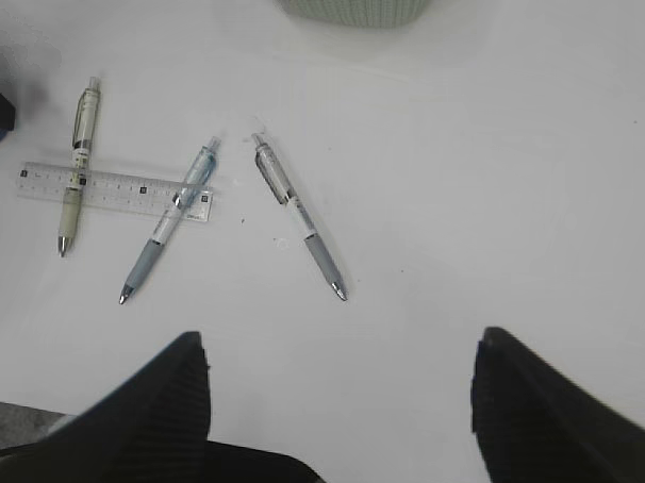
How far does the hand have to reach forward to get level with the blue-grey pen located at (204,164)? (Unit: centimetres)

About 30.5 centimetres

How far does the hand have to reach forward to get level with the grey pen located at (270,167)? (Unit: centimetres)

About 29.5 centimetres

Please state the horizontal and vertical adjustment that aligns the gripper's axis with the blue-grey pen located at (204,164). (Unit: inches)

3.9 inches to the left, 1.9 inches down

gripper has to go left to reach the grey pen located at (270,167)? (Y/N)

Y

